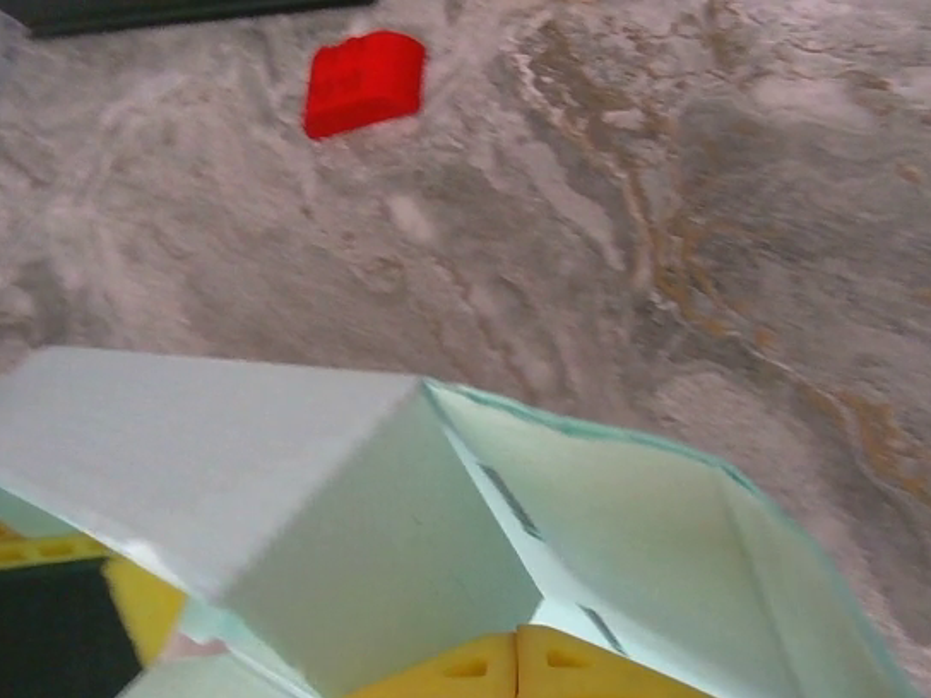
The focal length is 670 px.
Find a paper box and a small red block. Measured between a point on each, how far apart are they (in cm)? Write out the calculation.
Paper box: at (353, 522), depth ≈ 9.8 cm
Small red block: at (367, 77), depth ≈ 28.7 cm
Gap in the image plane ≈ 16.5 cm
Depth gap = 28.7 - 9.8 = 18.9 cm
Distance = sqrt(gap in the image plane^2 + depth gap^2) = sqrt(16.5^2 + 18.9^2) = 25.1 cm
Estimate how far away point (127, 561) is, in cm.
17.8
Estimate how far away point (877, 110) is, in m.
0.20
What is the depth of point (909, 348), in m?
0.19
